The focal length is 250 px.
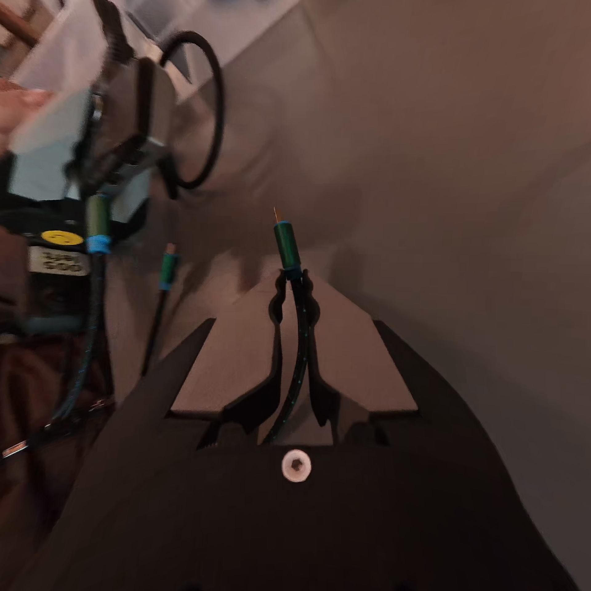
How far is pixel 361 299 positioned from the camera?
16.2cm

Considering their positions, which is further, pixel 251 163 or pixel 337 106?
pixel 251 163

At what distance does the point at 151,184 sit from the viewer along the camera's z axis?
0.284 meters

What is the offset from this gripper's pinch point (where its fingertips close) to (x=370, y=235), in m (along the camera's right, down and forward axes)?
(0.051, -0.027, 0.014)

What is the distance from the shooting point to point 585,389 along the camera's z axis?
11.2 centimetres

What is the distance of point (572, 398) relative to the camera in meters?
0.114

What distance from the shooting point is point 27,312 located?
0.598 feet

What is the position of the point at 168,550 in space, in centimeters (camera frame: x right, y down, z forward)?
(-2.0, 4.1, 4.0)

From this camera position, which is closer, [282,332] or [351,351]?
[351,351]

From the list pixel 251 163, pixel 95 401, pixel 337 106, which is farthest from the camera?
pixel 95 401

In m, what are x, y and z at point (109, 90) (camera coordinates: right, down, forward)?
(-0.094, -0.104, 0.126)

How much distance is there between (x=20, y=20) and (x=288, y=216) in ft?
18.638

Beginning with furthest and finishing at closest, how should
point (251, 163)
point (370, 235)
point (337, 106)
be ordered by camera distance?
point (251, 163) > point (337, 106) > point (370, 235)

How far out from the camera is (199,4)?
0.217 meters

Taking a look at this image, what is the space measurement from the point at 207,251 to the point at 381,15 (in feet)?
0.766

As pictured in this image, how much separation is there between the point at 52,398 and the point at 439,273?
0.425 metres

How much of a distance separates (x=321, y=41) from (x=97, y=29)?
0.191m

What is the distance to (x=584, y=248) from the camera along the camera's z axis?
12.1 centimetres

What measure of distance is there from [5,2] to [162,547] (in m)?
6.688

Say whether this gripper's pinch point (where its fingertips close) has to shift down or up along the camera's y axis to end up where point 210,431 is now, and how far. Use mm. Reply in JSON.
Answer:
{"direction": "down", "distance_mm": 47}

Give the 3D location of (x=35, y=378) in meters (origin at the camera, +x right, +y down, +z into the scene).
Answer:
(-0.318, 0.102, 0.303)

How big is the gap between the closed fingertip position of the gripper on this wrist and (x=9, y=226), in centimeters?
22.9

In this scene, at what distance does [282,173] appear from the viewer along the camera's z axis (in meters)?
0.207

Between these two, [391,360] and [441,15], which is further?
[441,15]

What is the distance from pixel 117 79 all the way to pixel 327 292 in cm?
14.6

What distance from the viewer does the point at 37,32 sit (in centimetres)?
322.5

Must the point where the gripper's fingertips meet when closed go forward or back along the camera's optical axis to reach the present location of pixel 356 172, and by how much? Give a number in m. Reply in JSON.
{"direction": "forward", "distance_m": 0.026}
